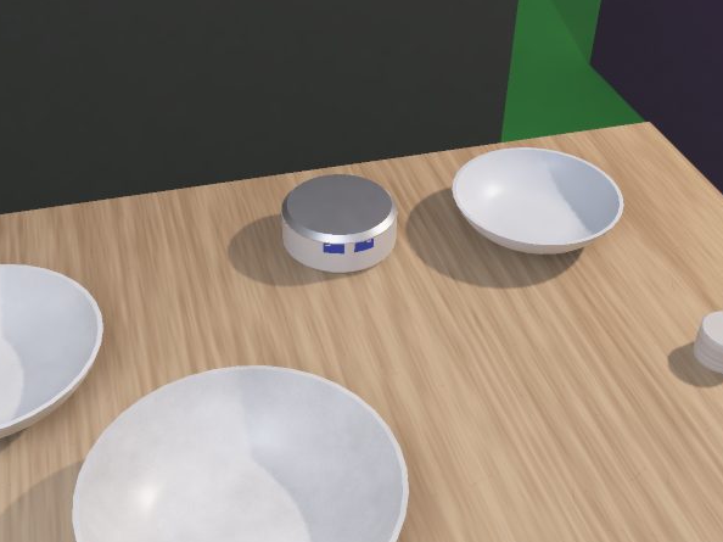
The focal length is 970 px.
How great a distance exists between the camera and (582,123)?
262.4cm

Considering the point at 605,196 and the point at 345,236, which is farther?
the point at 605,196

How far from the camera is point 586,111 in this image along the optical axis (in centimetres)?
267.5

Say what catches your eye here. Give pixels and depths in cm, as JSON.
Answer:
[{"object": "can", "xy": [338, 223], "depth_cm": 69.3}, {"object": "bowl", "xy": [537, 200], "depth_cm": 77.4}]

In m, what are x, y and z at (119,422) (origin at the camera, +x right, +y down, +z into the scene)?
(-0.133, 0.083, 0.535)

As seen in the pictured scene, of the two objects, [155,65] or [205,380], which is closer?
[205,380]

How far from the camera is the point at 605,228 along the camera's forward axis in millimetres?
701

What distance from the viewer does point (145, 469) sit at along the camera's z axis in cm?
54.1

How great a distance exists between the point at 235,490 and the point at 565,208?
14.23 inches

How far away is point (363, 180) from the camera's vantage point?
0.736m

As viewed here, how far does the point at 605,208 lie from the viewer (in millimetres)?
741

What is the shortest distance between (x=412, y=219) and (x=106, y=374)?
0.870 feet

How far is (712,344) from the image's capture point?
2.042ft

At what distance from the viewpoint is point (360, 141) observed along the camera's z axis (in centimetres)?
119.6

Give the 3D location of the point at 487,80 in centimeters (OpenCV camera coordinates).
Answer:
(15.5, -23.4, 119.3)

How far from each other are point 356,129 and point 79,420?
26.29 inches

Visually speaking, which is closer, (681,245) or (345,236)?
(345,236)

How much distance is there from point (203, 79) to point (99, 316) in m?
0.534
